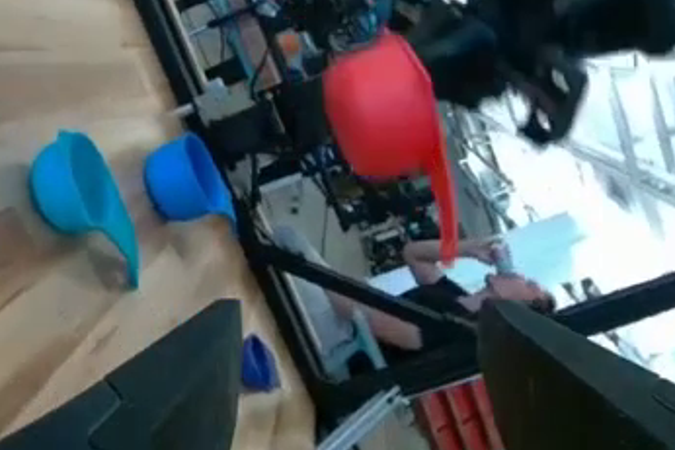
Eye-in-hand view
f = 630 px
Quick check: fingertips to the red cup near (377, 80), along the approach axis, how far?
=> 26.0 centimeters
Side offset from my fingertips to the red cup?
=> right: 2.6 centimeters
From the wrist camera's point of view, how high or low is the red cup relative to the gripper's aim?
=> up: 0.8 centimeters
